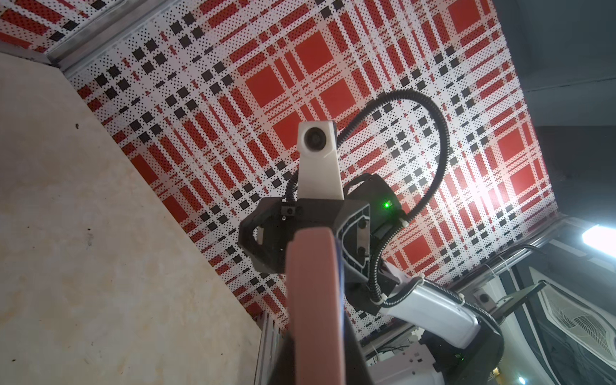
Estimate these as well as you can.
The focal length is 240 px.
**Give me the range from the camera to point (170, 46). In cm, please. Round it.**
~55 cm

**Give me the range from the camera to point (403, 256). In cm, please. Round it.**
~72 cm

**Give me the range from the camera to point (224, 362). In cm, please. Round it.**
~48 cm

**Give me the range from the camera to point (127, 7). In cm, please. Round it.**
~51 cm

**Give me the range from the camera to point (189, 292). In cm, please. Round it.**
~49 cm

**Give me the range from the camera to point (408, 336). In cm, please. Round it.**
~74 cm

